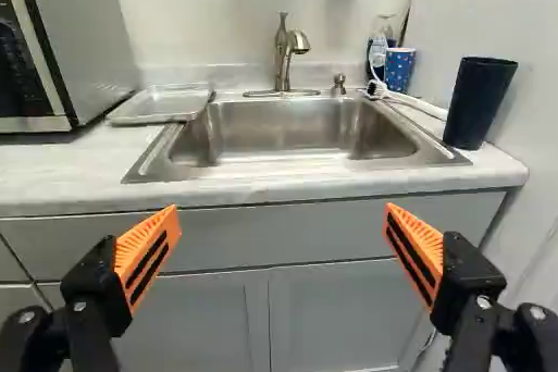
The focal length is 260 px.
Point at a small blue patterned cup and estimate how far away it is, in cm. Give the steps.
Location: (400, 59)
Edge pixels: (386, 67), (411, 71)
Span in pixels = √((411 − 386)² + (71 − 67)²) = 25 px
Real span ≈ 7.8 cm
Depth = focal length × real span / span in pixels = 260 × 7.8 / 25 = 81.1 cm
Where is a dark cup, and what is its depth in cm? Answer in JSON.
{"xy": [484, 78], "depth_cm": 45.3}
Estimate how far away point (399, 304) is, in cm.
62.1
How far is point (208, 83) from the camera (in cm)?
92.1
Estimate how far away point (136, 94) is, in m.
0.855
